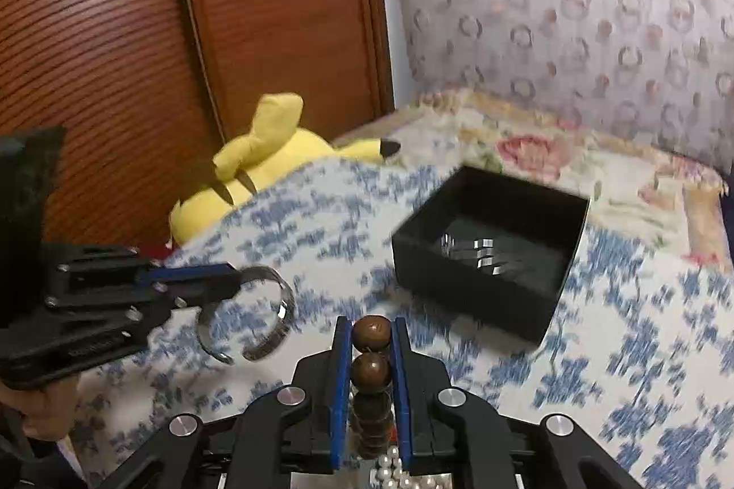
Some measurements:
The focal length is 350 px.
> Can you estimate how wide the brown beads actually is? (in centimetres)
about 1.3cm
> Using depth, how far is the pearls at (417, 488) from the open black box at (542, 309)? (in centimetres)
about 13.3cm
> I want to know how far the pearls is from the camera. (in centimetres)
about 15.7cm
